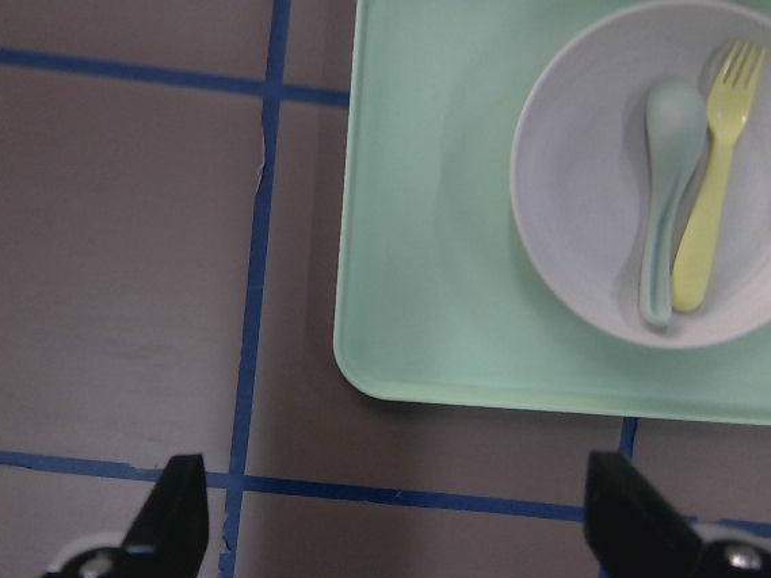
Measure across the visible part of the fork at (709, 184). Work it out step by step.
Physical span ≈ 15.8 cm
Edge pixels: (678, 310), (746, 42)
Apparent span = √((746 − 678)² + (310 − 42)²) = 276 px
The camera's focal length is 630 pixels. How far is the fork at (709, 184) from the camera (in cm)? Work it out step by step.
Depth = focal length × physical span / apparent span = 630 × 15.8 / 276 = 36.1 cm
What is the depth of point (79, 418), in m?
0.377
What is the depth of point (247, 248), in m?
0.374
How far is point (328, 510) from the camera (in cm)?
39.0
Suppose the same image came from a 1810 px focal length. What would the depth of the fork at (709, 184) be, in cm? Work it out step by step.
Depth = focal length × physical span / apparent span = 1810 × 15.8 / 276 = 103.6 cm
